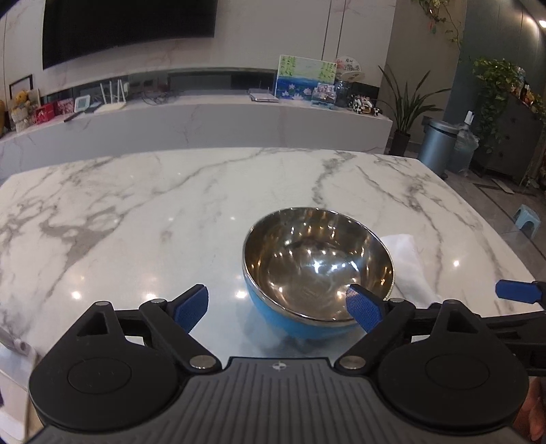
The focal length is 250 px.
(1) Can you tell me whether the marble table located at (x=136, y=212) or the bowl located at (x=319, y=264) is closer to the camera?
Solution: Looks like the bowl.
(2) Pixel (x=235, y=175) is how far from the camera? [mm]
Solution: 439 mm.
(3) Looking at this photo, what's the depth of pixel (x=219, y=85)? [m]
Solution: Looks like 1.451 m.
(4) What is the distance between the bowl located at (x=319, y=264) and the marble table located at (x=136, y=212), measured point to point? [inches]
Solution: 10.5 in or so.
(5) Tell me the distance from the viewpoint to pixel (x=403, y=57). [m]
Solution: The depth is 1.436 m.
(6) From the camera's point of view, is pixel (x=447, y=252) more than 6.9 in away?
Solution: yes
